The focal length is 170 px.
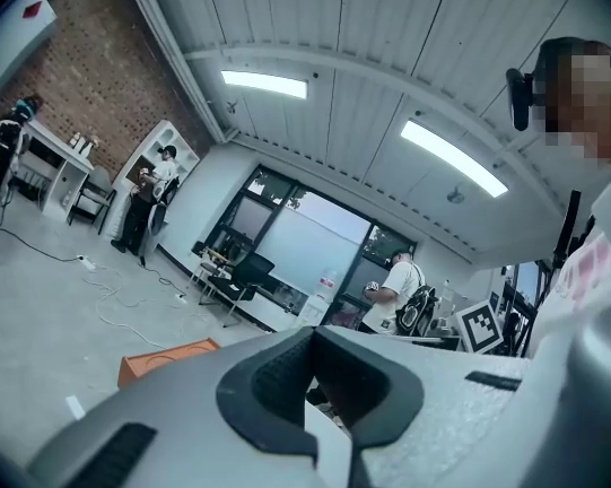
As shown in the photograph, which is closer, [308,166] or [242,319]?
[242,319]

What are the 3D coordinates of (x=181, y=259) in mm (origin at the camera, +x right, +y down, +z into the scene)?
(-2751, 335, 3312)

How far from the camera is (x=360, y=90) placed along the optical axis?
1729 millimetres

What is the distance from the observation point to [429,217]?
3175 millimetres

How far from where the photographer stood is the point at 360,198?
11.470 ft

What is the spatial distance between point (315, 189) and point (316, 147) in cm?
105.4

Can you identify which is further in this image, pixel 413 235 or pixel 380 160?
pixel 413 235

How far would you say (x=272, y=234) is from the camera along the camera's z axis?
3789 mm

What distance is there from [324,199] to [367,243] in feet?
4.722

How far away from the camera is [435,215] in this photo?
3.004m

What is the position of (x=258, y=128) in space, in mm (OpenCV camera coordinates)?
(-1121, -2706, 3476)

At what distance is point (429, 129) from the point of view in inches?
53.92

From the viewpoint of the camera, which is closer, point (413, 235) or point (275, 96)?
point (275, 96)

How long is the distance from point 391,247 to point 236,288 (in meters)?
3.332

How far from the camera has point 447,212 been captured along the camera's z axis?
8.948 feet

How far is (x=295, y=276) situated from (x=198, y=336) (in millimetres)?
2191

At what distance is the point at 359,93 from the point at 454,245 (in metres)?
3.627

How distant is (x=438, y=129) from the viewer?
158.0 centimetres

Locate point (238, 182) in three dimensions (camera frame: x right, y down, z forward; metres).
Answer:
(-1.630, -1.503, 3.893)

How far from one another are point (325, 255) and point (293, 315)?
4.653ft

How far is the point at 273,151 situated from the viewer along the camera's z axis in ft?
12.402
